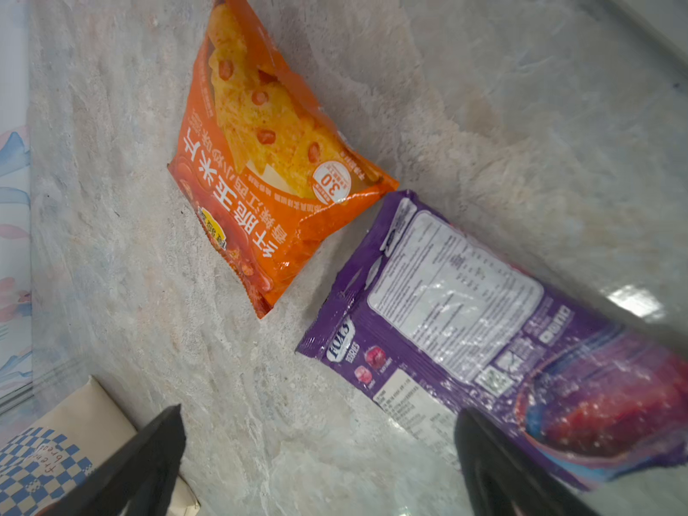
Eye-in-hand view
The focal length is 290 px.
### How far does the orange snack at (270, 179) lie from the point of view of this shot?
Somewhere near 15 cm.

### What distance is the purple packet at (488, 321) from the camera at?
Roughly 13 cm from the viewpoint.

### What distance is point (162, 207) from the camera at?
25 cm or so.

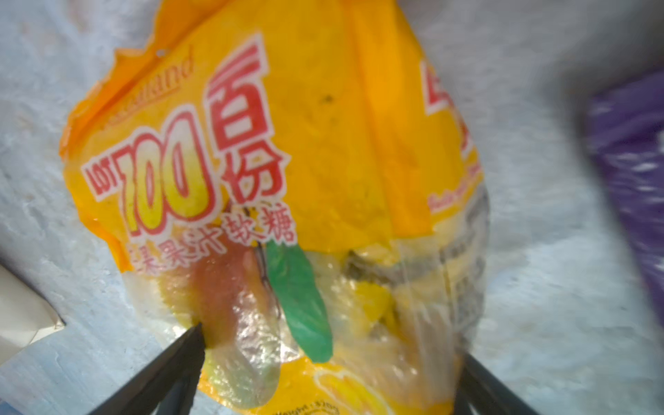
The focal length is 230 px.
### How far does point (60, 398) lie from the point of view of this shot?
Somewhere near 37 cm.

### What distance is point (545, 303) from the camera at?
Roughly 11 cm from the viewpoint.

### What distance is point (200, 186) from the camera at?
7 cm or so.

